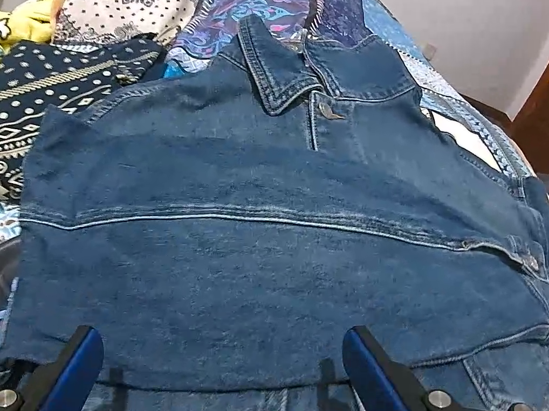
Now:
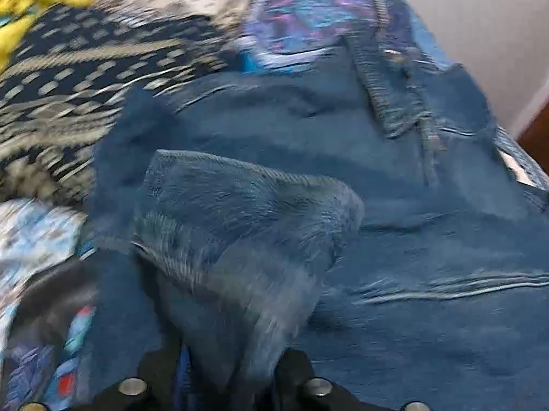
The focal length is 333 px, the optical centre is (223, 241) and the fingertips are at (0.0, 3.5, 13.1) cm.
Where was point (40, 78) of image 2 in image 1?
out of view
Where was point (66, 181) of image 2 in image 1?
[14, 183]
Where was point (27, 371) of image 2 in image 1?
out of view
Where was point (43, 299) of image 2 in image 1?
out of view
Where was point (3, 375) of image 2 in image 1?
out of view
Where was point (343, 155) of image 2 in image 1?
[223, 136]
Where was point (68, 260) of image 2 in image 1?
[13, 238]
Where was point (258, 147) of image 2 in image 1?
[149, 140]
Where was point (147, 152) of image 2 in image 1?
[60, 155]
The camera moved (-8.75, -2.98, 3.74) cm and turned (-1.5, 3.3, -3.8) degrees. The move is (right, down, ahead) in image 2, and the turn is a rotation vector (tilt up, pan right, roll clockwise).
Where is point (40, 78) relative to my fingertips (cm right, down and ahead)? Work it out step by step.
Same point in image 1: out of view, so can't triangulate
Estimated depth ≈ 19.6 cm
Right of the camera ≈ -13.5 cm
Down from the camera ≈ -12.0 cm
From the fingertips = (right, down, depth) - fingertips = (-13.5, -12.0, 19.6) - (0.0, 3.5, 13.1) = (-13.5, -15.5, 6.5) cm
Would closing now pinch that exact spot? no
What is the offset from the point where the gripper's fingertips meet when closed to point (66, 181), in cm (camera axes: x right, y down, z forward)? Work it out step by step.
Same point in image 1: (14, 183)
Lens distortion: too large to triangulate
Estimated depth ≈ 18.7 cm
Right of the camera ≈ -9.7 cm
Down from the camera ≈ -3.7 cm
From the fingertips = (right, down, depth) - fingertips = (-9.7, -3.7, 18.7) - (0.0, 3.5, 13.1) = (-9.7, -7.2, 5.6) cm
Would closing now pinch that exact spot? no
